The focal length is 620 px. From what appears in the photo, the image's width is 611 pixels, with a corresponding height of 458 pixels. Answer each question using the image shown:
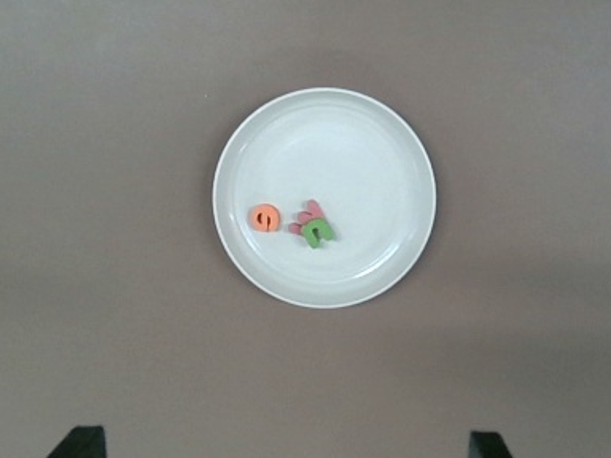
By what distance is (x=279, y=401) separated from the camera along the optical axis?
0.62 m

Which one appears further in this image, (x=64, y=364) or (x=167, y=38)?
(x=64, y=364)

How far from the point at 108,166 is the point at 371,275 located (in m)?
0.26

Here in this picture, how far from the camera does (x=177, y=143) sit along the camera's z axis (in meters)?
0.57

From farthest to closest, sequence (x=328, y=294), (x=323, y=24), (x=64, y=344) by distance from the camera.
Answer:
1. (x=64, y=344)
2. (x=328, y=294)
3. (x=323, y=24)

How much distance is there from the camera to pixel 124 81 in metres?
0.56

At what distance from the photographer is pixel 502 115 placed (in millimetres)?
548

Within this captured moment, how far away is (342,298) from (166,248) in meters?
0.17

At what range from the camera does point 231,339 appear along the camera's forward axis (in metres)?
0.60

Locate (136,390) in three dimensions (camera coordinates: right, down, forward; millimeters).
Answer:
(-168, 161, 622)

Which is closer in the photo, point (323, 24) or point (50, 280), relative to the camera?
point (323, 24)

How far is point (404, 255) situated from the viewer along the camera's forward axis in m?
0.56

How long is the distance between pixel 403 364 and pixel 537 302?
14.2 cm

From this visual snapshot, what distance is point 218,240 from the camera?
58.6 cm

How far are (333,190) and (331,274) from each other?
0.08 metres

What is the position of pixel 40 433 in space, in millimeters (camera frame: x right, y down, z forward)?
(-269, 208, 638)

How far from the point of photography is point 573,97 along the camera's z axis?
54.1 centimetres

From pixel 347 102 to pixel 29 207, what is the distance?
0.31 metres

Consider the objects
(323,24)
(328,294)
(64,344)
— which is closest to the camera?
(323,24)

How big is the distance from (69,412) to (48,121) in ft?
0.95

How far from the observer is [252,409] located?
619 millimetres

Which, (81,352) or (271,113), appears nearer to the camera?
(271,113)

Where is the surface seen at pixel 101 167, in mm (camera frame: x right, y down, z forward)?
(-189, -57, 577)
